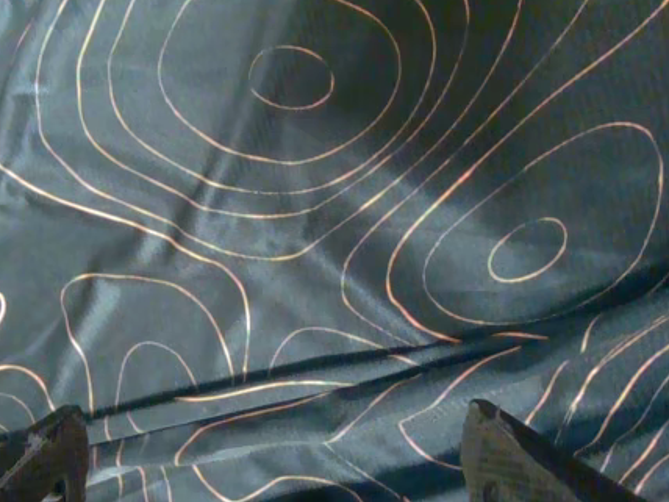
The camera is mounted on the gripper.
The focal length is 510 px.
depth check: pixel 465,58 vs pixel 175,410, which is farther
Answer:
pixel 175,410
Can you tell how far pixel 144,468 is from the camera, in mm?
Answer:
about 209 mm
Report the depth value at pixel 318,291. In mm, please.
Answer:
about 182 mm
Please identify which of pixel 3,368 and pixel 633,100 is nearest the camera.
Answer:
pixel 633,100
